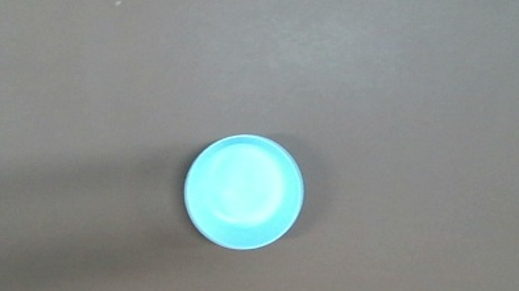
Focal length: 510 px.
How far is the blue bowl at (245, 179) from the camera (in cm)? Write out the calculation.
True span ≈ 12.6 cm
Edge pixels: (185, 192), (303, 192)
Span in the image = 303 - 185 = 118 px
Depth = focal length · true span / span in the image = 510 · 12.6 / 118 = 54.5 cm
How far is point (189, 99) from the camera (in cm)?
55.2
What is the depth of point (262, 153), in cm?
54.6
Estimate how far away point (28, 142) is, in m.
0.558
